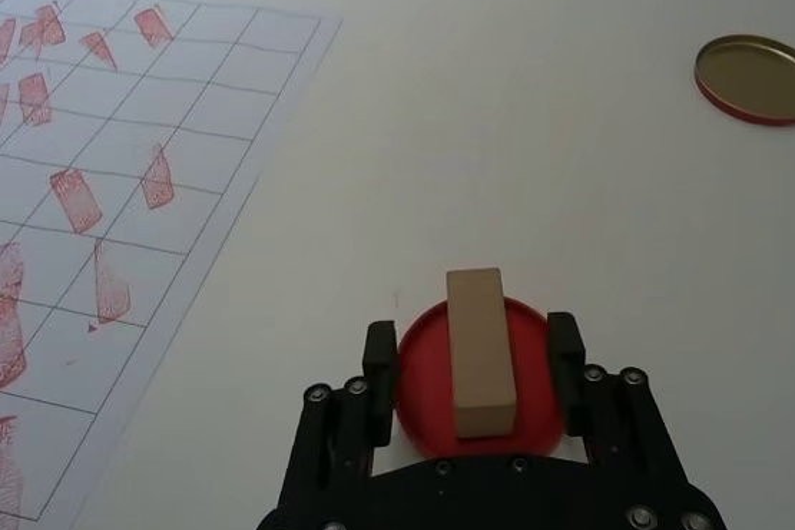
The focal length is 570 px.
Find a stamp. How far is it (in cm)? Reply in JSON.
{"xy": [480, 354], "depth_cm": 17.3}
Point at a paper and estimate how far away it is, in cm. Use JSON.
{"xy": [131, 209], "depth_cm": 24.9}
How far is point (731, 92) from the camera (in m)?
0.29
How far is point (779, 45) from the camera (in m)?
0.31
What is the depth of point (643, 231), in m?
0.25
